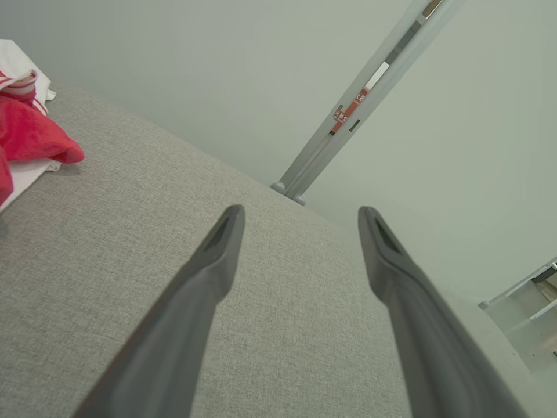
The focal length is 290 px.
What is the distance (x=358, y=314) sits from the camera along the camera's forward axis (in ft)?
1.090

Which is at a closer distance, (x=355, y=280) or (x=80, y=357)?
(x=80, y=357)

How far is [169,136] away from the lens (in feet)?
1.345

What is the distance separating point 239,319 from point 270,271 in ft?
0.229

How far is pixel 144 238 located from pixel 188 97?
50.5cm

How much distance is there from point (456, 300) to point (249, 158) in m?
0.583

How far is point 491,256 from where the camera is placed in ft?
3.064

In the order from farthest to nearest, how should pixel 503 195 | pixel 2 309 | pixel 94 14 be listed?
pixel 503 195
pixel 94 14
pixel 2 309

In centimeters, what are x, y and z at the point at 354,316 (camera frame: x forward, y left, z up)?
(32.5, -8.9, -12.4)

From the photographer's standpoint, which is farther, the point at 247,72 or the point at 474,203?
the point at 474,203

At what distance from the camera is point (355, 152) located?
721mm

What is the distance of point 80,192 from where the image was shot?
24.5 centimetres

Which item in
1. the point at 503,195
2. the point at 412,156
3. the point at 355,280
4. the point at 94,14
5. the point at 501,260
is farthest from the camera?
the point at 501,260

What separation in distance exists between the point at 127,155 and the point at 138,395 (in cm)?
31.0

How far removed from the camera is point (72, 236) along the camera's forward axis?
0.705ft

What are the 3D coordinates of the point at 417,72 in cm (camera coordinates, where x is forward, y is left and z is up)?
(60.8, -31.4, 30.9)

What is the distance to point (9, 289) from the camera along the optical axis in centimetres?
17.1

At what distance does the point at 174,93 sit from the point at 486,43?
70.5cm

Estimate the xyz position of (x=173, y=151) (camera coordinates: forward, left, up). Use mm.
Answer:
(374, 137, 75)

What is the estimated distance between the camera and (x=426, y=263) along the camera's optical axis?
3.104 feet

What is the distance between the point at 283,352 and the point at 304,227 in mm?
201

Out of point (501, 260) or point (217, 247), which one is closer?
point (217, 247)

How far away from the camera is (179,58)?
1.995 ft
